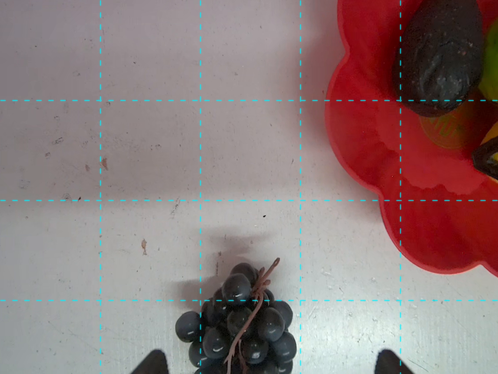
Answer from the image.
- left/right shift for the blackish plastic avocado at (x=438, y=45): right: 0.113 m
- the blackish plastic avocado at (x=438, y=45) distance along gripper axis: 0.154 m
